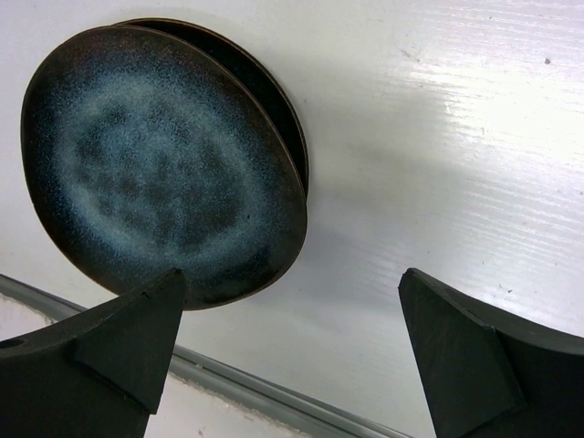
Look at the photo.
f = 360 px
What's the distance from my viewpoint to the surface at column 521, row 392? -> Roughly 7.1 cm.
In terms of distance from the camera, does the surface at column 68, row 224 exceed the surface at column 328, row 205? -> Yes.
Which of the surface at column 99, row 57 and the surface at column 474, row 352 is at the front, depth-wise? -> The surface at column 474, row 352 is closer to the camera.
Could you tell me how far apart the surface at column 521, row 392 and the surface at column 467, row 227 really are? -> It comes to 13.6 cm.
